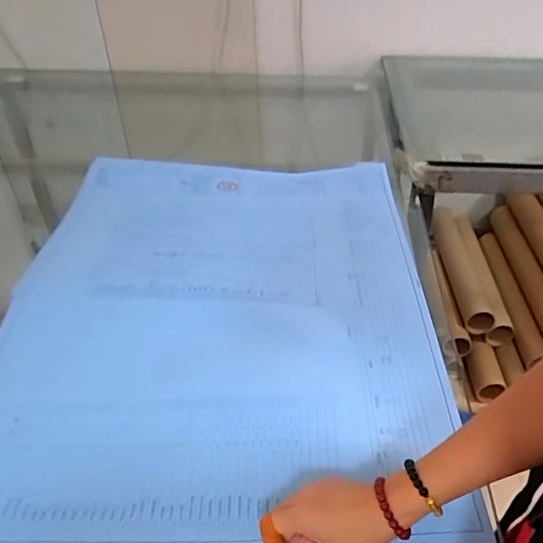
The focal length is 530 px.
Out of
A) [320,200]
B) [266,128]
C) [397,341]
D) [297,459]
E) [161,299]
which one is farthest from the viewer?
[266,128]

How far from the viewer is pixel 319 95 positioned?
1863mm

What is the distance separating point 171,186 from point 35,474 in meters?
0.713

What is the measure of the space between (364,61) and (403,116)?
411 millimetres

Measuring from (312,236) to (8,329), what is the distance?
0.511 metres

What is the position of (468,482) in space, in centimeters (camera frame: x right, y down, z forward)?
(16.7, 17.6, 40.9)

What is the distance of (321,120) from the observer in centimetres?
182.6

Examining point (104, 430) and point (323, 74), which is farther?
point (323, 74)

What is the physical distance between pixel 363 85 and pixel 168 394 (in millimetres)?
1445

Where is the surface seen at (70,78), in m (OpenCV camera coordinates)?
(-0.706, -0.658, 2.094)

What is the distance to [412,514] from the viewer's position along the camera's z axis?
1.352 ft

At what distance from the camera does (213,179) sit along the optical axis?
1181mm

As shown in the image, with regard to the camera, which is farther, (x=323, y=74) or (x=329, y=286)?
(x=323, y=74)

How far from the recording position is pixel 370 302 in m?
0.789

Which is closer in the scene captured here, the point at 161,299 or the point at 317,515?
the point at 317,515

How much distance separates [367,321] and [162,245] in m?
0.392

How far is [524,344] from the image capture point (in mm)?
1533

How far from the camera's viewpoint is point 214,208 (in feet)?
3.541

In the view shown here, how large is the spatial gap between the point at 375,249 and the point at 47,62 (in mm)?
2192

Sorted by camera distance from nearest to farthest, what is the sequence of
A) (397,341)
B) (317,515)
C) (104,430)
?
(317,515)
(104,430)
(397,341)

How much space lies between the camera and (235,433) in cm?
58.7

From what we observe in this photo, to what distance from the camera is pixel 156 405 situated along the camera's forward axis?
2.127 feet

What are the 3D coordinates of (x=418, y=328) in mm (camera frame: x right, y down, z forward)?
(207, 81, 724)
